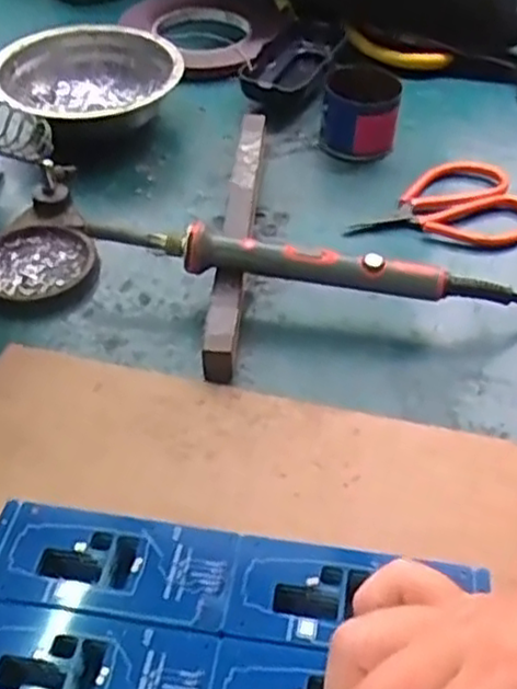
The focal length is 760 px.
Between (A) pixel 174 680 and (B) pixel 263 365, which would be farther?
(B) pixel 263 365

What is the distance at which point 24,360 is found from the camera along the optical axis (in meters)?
0.388

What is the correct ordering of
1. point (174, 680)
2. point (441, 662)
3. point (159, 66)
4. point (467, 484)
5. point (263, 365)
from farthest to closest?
point (159, 66)
point (263, 365)
point (467, 484)
point (174, 680)
point (441, 662)

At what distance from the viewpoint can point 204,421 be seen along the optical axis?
1.195 ft

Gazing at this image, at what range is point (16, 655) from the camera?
0.271 meters

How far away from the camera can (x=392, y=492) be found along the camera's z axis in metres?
0.340

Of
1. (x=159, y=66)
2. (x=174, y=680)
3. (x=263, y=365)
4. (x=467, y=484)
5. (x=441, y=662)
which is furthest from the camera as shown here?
(x=159, y=66)

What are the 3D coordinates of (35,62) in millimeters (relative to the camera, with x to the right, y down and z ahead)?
(-158, -199, 539)

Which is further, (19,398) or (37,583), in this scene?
(19,398)

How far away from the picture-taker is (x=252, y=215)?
462 mm

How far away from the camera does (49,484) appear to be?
1.128 ft

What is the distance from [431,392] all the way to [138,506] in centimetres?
15.3

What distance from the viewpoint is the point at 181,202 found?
48.1cm

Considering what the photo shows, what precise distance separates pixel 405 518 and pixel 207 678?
112 millimetres

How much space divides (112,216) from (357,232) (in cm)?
15.3

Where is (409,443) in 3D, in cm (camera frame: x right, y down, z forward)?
(7.2, 4.7, 35.8)

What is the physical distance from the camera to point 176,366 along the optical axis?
0.393 m

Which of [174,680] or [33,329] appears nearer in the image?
[174,680]

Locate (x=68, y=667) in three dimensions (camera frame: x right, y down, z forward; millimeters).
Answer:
(-66, 112, 268)

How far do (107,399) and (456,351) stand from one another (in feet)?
0.609

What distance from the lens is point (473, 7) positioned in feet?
1.887

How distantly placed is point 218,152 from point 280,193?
5.6cm

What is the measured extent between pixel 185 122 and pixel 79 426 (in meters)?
0.272
